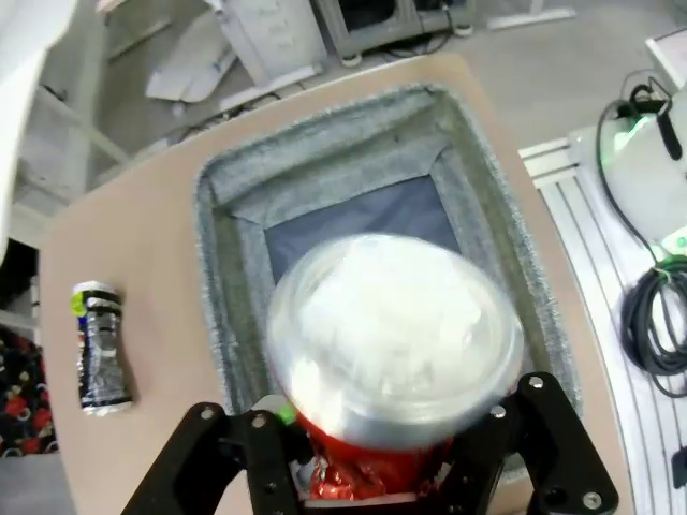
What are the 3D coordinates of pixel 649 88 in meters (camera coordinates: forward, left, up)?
(0.409, -0.458, 0.263)

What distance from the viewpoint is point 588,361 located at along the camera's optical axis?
0.27 metres

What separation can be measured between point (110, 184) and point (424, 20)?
4.281 feet

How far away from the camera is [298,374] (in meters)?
0.09

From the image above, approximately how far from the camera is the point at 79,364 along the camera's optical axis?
1.015ft

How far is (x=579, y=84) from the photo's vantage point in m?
1.14

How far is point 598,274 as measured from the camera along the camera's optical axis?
1.357 ft

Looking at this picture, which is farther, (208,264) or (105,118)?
(105,118)

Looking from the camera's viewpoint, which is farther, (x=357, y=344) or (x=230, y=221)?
(x=230, y=221)

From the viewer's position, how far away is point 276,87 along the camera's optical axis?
4.702ft

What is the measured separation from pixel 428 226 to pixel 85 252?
1.312 ft

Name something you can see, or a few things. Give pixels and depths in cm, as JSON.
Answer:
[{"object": "tan tabletop", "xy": [140, 246], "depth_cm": 38.8}]

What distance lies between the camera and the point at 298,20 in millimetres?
1172

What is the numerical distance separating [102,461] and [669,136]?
69.6 cm

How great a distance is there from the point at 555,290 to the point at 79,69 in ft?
7.49

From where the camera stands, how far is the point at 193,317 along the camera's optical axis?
352 mm

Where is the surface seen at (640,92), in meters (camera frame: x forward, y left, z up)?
(0.434, -0.458, 0.265)

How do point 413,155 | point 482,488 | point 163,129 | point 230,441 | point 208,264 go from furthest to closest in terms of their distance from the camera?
point 163,129, point 413,155, point 208,264, point 230,441, point 482,488
